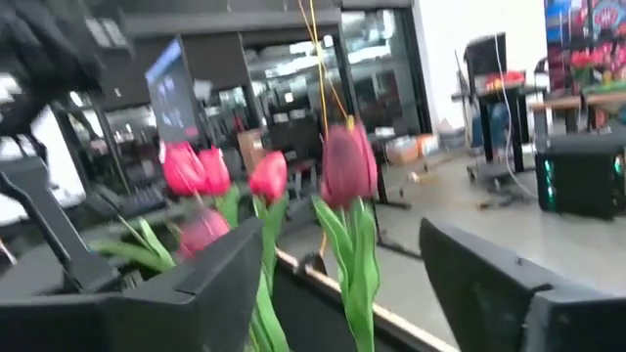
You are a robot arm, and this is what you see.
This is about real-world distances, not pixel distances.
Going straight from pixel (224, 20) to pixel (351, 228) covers 3.93 m.
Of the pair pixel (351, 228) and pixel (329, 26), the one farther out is pixel (329, 26).
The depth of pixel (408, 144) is 5.12 m.
